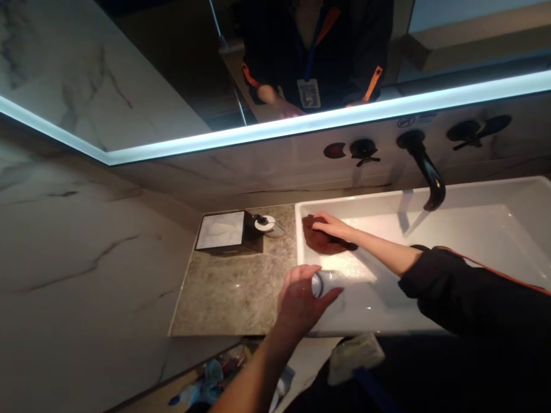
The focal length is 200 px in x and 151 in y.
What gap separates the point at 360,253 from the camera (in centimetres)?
51.7

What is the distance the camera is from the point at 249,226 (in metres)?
0.698

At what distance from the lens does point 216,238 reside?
23.09 inches

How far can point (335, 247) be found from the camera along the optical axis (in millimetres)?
506

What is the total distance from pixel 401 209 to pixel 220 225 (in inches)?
20.76

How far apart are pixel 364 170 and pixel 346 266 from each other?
0.357m

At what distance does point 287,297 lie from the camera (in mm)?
311

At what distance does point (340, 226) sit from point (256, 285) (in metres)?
0.374

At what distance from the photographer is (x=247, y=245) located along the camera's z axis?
69.9 centimetres

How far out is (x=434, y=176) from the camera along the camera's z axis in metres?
0.319

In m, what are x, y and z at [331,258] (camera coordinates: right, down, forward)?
(0.157, 0.194, 0.523)

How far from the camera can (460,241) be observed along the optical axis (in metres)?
0.459

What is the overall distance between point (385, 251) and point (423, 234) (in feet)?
0.913

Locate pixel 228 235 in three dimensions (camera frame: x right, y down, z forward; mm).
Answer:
(-127, 109, 577)

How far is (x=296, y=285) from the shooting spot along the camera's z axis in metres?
0.321

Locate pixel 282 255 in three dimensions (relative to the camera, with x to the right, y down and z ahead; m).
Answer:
(0.025, 0.212, 0.630)

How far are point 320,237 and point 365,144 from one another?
31.5 centimetres
